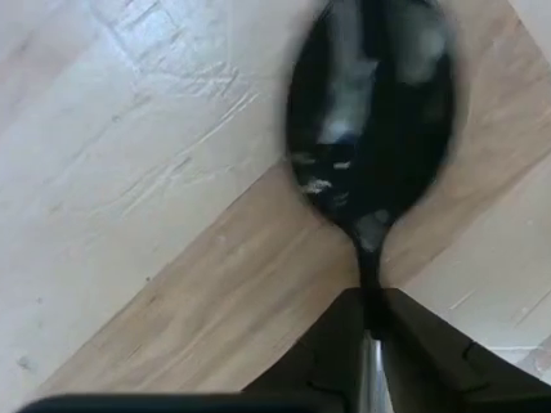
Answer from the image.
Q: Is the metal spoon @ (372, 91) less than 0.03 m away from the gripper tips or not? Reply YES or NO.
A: NO
